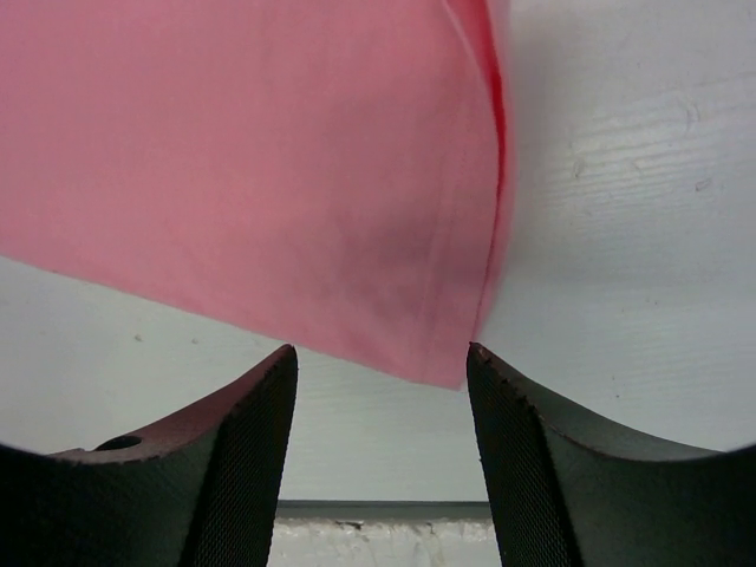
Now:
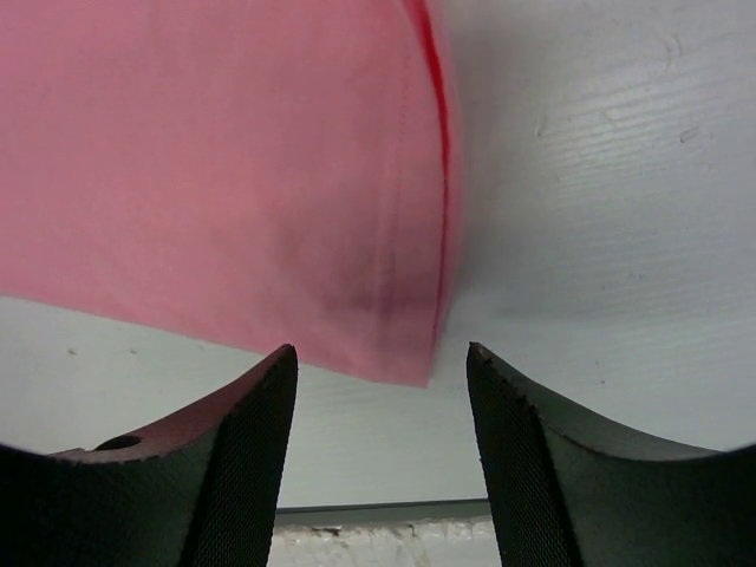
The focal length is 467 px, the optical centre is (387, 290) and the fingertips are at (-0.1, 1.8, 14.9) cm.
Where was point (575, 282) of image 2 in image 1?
[599, 304]
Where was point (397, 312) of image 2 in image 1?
[440, 318]
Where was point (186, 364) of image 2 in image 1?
[241, 356]
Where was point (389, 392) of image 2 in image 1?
[425, 393]
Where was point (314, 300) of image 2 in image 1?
[366, 303]
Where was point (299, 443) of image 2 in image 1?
[337, 438]
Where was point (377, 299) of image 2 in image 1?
[423, 305]
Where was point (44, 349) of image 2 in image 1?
[113, 334]
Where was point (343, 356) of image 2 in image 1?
[387, 357]
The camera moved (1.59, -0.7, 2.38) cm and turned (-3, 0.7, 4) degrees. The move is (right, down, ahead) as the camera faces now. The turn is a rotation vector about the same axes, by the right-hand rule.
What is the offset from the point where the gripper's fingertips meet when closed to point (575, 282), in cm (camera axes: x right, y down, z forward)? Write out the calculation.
Match in image 1: (599, 304)
Lens distortion: small
With the camera's turn undone = (599, 304) rotated by (3, -0.7, -4) degrees = (592, 265)
Shift in x = 592 - 575 = 17 px
Pixels from centre = 592 - 387 = 205 px
Depth = (focal length * move right - pixels from centre * move ahead) / shift = (467 * 1.59 - 205 * 2.38) / 17 = (742.53 - 487.9) / 17 = 254.63 / 17 = 15.0 cm
Right of the camera = (x - centre x) * depth / focal length = (575 - 387) * 15.0 / 467 = 6.0 cm
Down from the camera = (y - centre y) * depth / focal length = (282 - 290) * 15.0 / 467 = -0.3 cm
From the fingertips = (right, down, depth) - fingertips = (6.0, -0.3, 15.0) - (-0.1, 1.8, 14.9) = (6.1, -2.1, 0.1) cm
Would closing now pinch that exact spot? no
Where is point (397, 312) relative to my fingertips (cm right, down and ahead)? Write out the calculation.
Match in image 1: (440, 318)
Lens distortion: small
With the camera's turn undone = (440, 318) rotated by (3, -0.7, -4) degrees = (435, 290)
Shift in x = 435 - 397 = 38 px
Pixels from centre = 435 - 387 = 48 px
Depth = (focal length * move right - pixels from centre * move ahead) / shift = (467 * 1.59 - 48 * 2.38) / 38 = (742.53 - 114.24) / 38 = 628.29 / 38 = 16.5 cm
Right of the camera = (x - centre x) * depth / focal length = (397 - 387) * 16.5 / 467 = 0.4 cm
Down from the camera = (y - centre y) * depth / focal length = (312 - 290) * 16.5 / 467 = 0.8 cm
From the fingertips = (right, down, depth) - fingertips = (0.4, 0.8, 16.5) - (-0.1, 1.8, 14.9) = (0.5, -1.0, 1.6) cm
Would closing now pinch that exact spot? no
